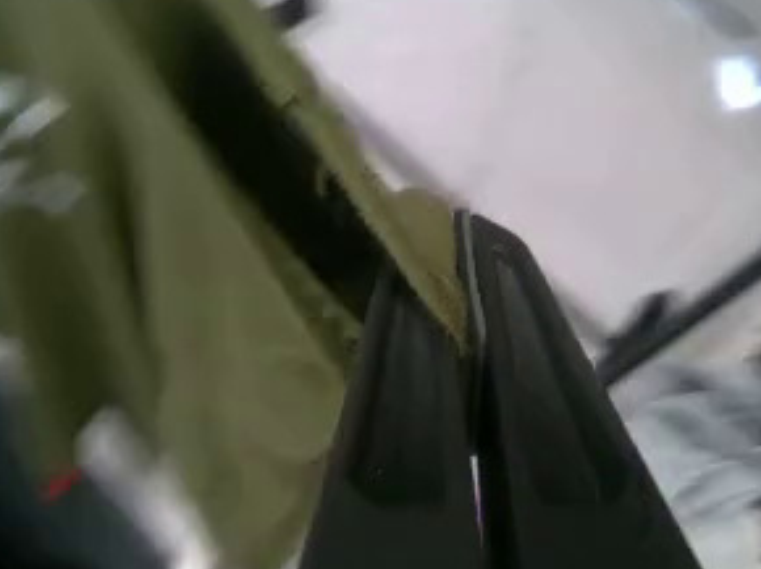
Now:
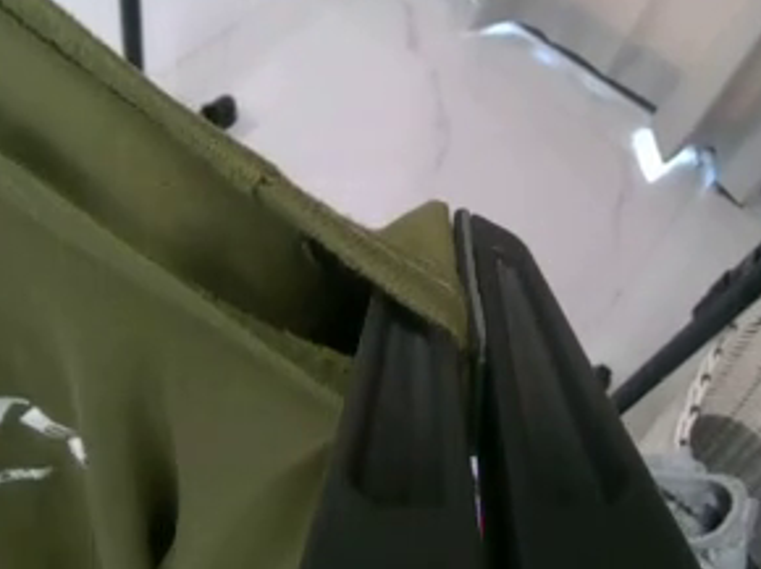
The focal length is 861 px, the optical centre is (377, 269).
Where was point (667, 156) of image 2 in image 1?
[760, 83]
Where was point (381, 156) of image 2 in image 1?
[463, 59]
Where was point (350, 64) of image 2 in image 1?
out of view
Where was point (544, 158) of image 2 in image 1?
[630, 76]
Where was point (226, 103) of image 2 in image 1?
out of view
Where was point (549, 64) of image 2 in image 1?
out of view
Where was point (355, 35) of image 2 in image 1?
out of view
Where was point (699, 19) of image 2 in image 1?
out of view
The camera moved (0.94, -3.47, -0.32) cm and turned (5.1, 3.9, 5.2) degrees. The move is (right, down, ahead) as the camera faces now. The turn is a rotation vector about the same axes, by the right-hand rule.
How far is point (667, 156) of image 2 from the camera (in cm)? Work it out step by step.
In image 1: (760, 83)
Lens distortion: small
Corrected for the turn = (760, 83) rotated by (-5.1, -3.9, -5.2) degrees = (672, 136)
Disparity in y = 136 − 156 = -20 px
Pixels from centre = 136 − 269 = -133 px
Depth = (focal length × move down − pixels from centre × move ahead) / disparity = (861 × (-3.47) − (-133) × (-0.32)) / (-20) = (-2987.67 − 42.56) / (-20) = -3030.23 / (-20) = 151.5 cm
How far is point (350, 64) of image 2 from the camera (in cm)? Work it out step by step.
In image 1: out of view, so can't triangulate
Depth by eye ≈ 150.9 cm
